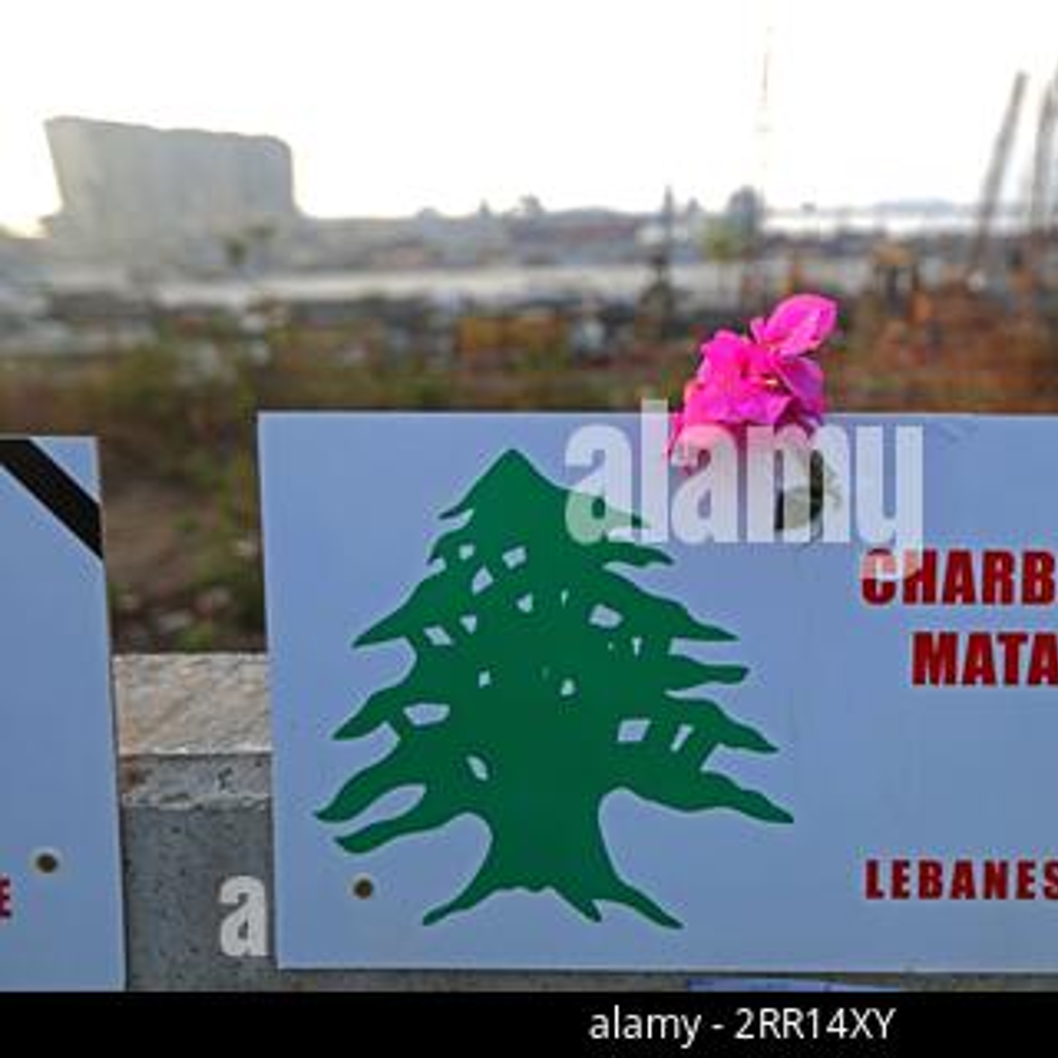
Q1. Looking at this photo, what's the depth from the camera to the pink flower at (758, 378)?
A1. 1.019 meters

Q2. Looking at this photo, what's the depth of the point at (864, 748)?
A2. 1.040 meters

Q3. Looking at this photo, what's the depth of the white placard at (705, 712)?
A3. 1.036 meters

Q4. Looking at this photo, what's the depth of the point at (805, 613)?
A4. 1.035 meters

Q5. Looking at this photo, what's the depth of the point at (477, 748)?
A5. 1.043 meters

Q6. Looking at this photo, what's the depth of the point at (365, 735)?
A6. 1.044 meters

